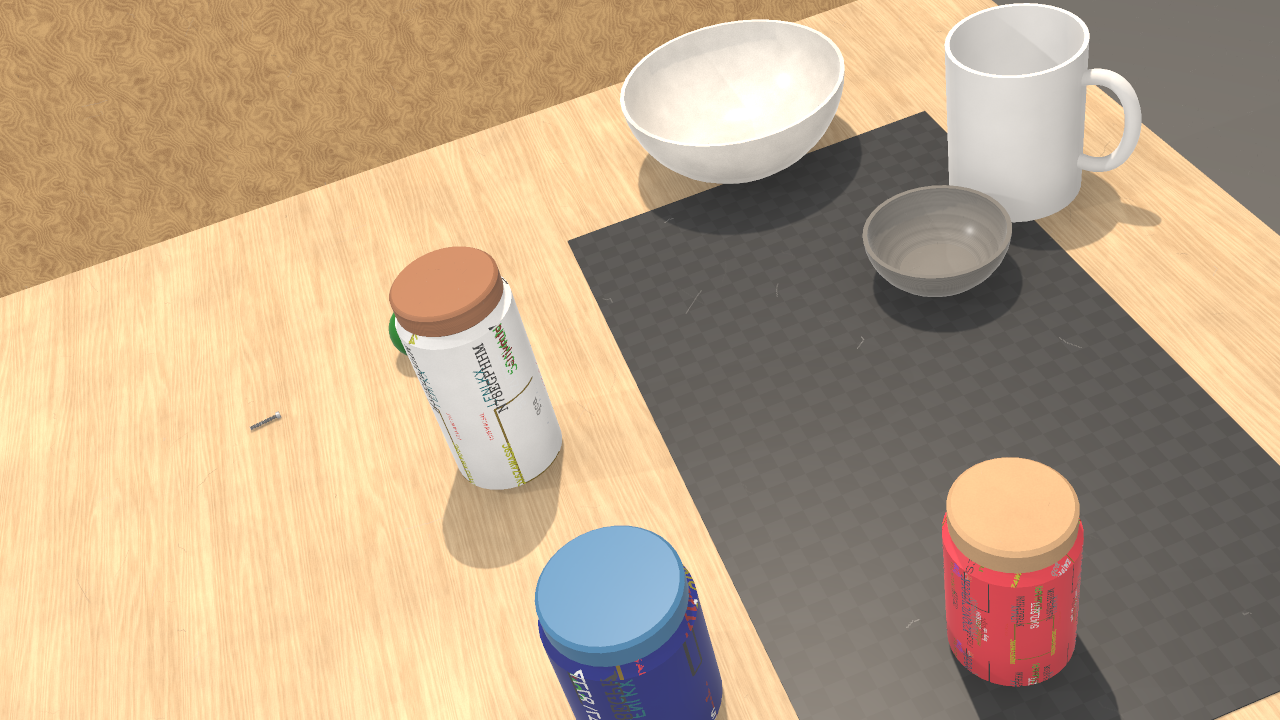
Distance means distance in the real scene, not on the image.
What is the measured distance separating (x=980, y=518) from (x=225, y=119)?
0.82 m

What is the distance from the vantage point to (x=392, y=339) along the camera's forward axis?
85.0 cm

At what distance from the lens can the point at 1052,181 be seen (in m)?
0.82

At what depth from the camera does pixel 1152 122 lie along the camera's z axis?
2.29m

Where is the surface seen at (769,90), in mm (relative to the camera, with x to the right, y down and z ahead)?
(102, -211, 986)

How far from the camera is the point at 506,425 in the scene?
72.3cm

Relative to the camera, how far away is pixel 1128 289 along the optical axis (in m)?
0.78

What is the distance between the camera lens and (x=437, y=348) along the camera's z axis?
0.68 m

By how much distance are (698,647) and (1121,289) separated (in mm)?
383

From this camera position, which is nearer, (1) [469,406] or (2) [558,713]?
(2) [558,713]

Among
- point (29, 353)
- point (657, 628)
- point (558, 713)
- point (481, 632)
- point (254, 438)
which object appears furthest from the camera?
point (29, 353)

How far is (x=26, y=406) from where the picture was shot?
0.92 meters

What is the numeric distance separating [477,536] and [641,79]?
0.40m

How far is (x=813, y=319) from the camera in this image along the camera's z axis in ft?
2.68

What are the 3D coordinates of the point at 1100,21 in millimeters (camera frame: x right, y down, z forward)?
(937, -689, 2558)

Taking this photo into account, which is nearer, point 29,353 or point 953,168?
point 953,168

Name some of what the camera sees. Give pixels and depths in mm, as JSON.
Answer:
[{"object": "bowl", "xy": [735, 99], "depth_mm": 994}]

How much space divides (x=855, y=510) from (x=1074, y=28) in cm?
35.2
